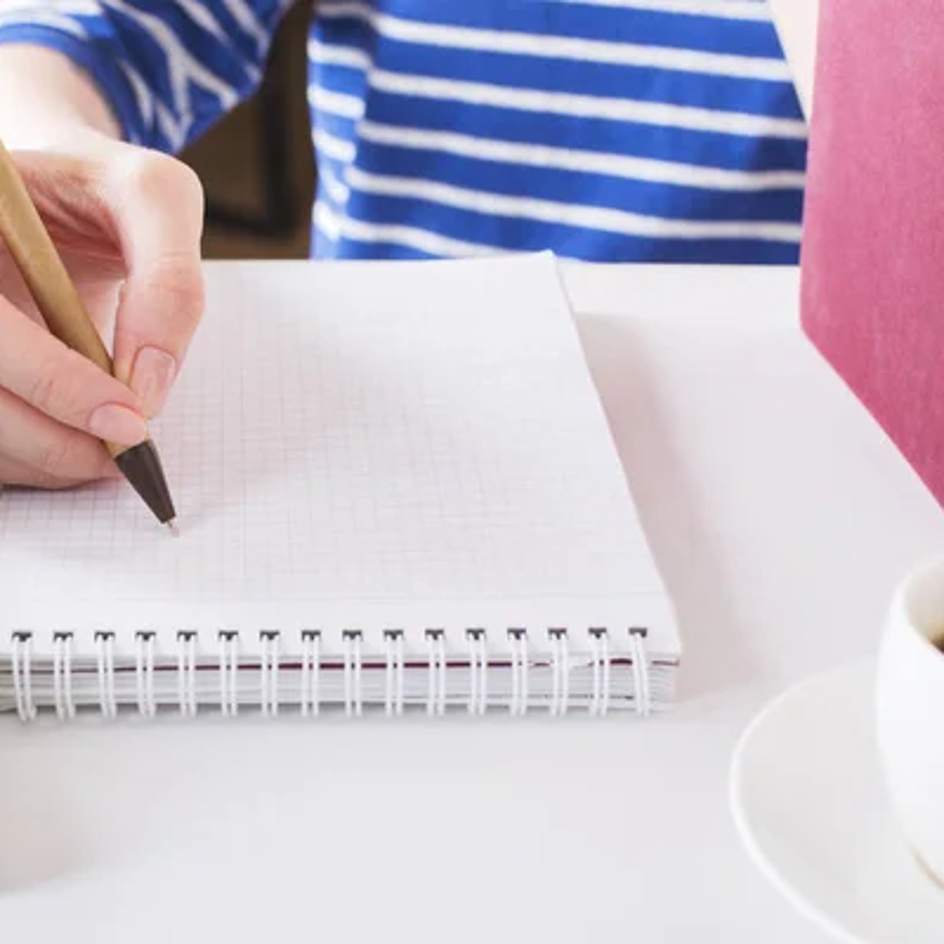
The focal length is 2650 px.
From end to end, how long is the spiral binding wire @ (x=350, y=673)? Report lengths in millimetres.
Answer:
131 mm
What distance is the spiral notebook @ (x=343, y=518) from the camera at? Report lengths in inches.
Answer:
23.2 in
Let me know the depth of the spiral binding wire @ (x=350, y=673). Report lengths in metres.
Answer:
0.551 m
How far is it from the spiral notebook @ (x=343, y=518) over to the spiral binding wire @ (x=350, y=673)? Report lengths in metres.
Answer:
0.049 m
